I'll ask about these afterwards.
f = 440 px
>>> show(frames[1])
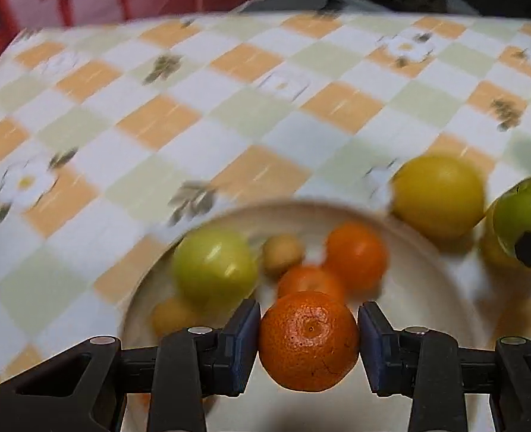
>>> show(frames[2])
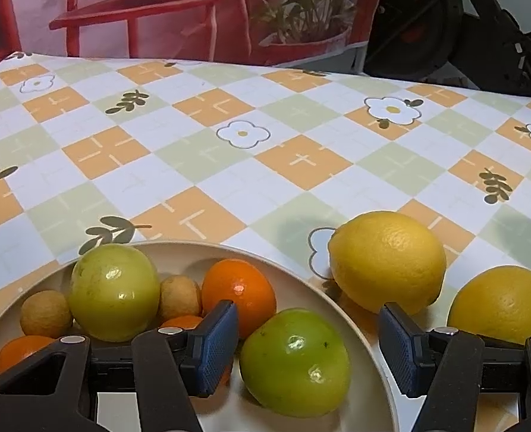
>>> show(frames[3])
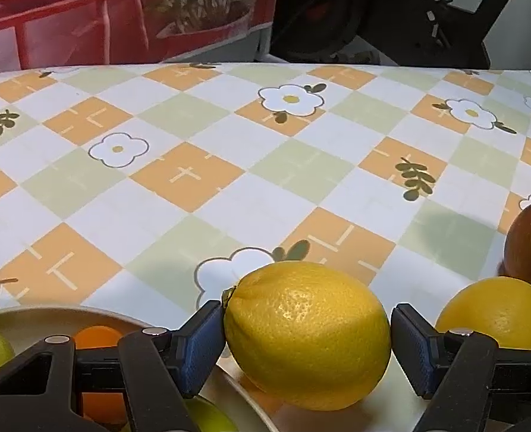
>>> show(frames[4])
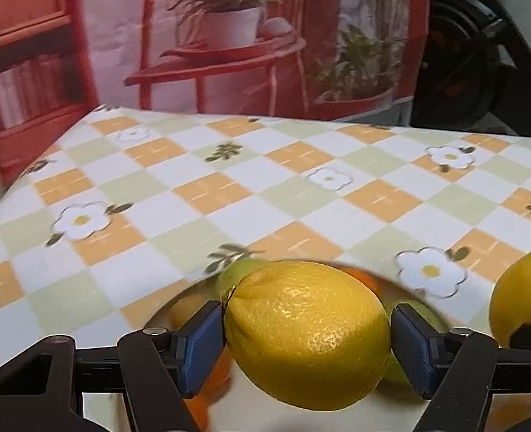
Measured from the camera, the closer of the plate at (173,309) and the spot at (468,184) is the plate at (173,309).
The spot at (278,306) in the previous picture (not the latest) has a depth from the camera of 137 millimetres.
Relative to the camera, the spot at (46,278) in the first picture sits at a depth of 279 millimetres.
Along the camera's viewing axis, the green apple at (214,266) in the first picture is 232 millimetres out.
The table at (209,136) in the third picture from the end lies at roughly 362 millimetres from the camera.
